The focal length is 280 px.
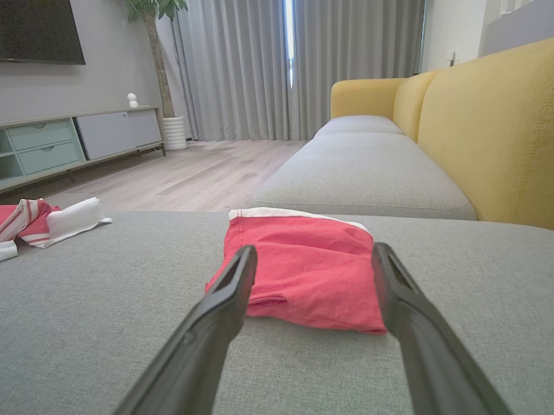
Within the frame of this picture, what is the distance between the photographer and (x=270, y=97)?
3788mm

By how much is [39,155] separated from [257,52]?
8.549ft

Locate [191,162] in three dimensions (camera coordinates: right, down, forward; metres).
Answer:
(-0.796, -0.415, 2.826)

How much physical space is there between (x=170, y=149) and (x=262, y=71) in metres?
1.48

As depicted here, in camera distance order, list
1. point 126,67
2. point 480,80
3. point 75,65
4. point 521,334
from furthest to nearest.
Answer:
point 126,67 → point 75,65 → point 480,80 → point 521,334

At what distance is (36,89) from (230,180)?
161.0 centimetres

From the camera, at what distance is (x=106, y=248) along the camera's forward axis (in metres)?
0.42

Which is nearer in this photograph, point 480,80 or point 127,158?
point 480,80

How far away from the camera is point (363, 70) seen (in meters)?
3.39

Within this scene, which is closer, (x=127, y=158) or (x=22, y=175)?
(x=22, y=175)

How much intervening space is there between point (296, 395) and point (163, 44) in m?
4.28

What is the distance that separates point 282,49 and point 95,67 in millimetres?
1964

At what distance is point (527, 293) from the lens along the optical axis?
10.10 inches

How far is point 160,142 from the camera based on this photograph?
314.4cm

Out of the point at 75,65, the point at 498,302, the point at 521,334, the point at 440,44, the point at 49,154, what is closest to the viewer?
the point at 521,334

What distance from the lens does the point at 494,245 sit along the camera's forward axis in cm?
35.1

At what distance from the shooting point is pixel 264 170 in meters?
2.41

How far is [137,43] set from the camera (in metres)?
3.29

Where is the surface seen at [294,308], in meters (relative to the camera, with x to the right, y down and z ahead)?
(0.013, 0.080, 0.220)

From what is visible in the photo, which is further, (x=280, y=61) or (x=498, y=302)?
(x=280, y=61)

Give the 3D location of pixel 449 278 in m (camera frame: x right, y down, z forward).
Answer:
(0.189, 0.078, 0.287)

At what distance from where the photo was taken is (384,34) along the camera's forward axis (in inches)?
126.21

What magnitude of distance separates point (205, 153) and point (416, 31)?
8.861 ft
